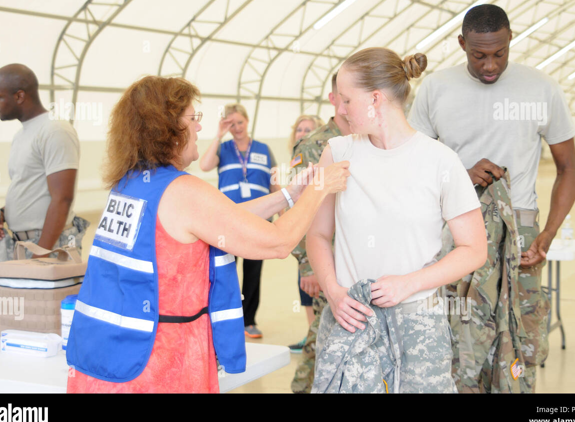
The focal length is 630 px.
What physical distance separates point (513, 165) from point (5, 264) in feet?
6.64

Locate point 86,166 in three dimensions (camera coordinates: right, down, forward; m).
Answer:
(-4.47, -1.00, 13.96)

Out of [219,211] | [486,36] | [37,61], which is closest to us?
[219,211]

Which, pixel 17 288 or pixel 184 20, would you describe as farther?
pixel 184 20

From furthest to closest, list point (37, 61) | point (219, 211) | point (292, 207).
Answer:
1. point (37, 61)
2. point (292, 207)
3. point (219, 211)

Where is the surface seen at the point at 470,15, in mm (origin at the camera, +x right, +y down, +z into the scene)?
(716, -764, 2424)

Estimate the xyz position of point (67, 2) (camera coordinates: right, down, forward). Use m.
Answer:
(-3.70, -3.49, 10.50)

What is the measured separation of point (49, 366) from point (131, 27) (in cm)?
1067

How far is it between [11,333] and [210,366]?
898 millimetres

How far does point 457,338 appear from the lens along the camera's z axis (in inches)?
92.8

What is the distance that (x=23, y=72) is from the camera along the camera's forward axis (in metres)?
3.24

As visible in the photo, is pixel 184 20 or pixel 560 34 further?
pixel 560 34

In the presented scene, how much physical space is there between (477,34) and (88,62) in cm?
1070

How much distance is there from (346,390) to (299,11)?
13743 millimetres

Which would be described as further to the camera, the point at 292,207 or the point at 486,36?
the point at 486,36

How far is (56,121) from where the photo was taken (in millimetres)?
3246

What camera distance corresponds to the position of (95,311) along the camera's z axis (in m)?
1.69

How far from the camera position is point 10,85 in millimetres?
3195

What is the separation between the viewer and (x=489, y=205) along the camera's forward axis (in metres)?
2.37

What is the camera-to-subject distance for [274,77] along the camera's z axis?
651 inches

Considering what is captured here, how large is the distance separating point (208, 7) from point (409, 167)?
37.6 feet

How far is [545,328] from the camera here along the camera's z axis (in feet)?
8.42

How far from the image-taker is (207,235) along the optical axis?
65.3 inches
